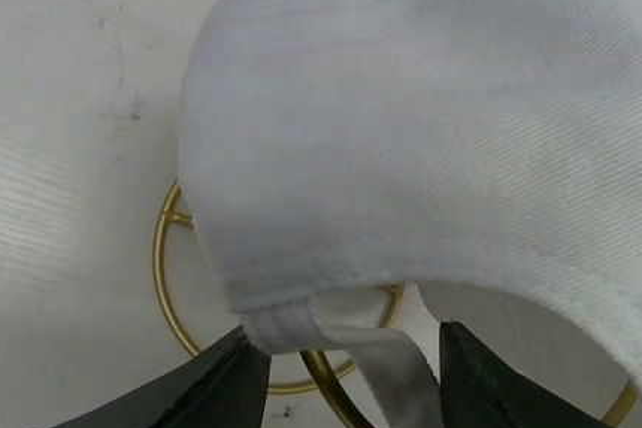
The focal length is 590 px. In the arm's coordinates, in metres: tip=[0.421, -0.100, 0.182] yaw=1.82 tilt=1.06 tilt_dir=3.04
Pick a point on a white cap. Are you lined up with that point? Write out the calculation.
White cap: at (553, 114)
Where the gripper would land if it went straight down: (195, 318)
Error right in the picture ≈ 0.008 m
Error up in the picture ≈ 0.041 m
Picture right, in the arm's axes = (cos(yaw), sin(yaw)) = (cos(1.82), sin(1.82)) = (-0.247, 0.969)
Picture up, in the arm's axes = (-sin(yaw), cos(yaw)) = (-0.969, -0.247)
Move = error right × picture right + error up × picture up = 0.008 × (-0.247, 0.969) + 0.041 × (-0.969, -0.247) = (-0.042, -0.002) m
Goal = tip + move = (0.421, -0.100) + (-0.042, -0.002) = (0.379, -0.102) m
Distance to move = √((-0.042)² + (-0.002)²) = 0.042 m
Lined up (within 0.02 m)? 0.042 ≥ 0.02, so no
